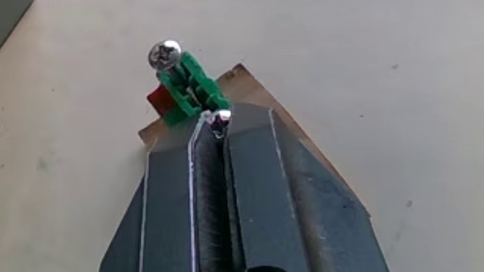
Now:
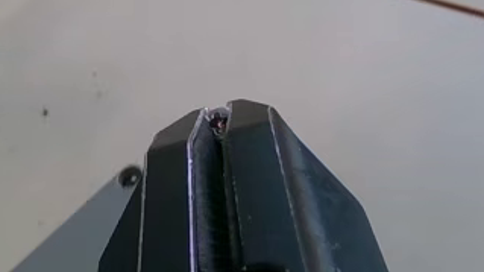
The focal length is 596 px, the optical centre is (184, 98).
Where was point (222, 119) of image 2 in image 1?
on the gripper
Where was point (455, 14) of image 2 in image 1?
out of view
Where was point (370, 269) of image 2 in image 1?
on the gripper
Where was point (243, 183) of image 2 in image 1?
on the gripper
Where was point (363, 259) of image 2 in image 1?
on the gripper
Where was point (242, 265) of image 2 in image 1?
on the gripper
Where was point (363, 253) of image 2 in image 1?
on the gripper
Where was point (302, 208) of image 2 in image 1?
on the gripper
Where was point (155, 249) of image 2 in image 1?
on the gripper
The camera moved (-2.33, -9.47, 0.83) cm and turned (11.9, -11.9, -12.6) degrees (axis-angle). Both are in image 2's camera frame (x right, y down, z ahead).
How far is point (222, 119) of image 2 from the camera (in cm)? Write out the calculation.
Match in image 1: it moves with the camera, so can't triangulate
Depth by eye ~ 9.0 cm
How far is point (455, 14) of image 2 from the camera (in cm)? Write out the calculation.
Match in image 1: out of view, so can't triangulate
Depth by eye ~ 25.8 cm
